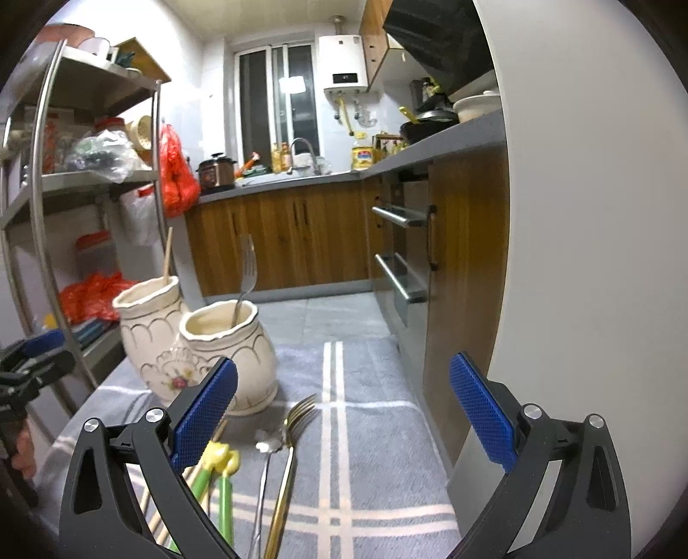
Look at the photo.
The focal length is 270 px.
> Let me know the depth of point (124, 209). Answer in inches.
approximately 31.3 in
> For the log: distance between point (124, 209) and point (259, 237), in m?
approximately 0.902 m
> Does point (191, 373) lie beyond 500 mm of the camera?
no
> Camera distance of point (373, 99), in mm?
approximately 1779 mm
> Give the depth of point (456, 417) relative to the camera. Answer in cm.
approximately 49.3 cm
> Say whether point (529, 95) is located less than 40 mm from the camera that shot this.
no
